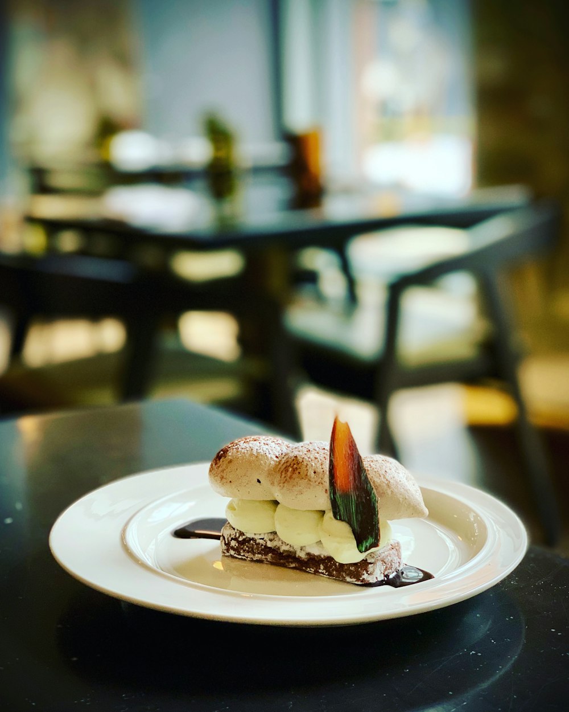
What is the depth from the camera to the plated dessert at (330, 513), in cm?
56.8
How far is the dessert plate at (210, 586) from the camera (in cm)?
58.5
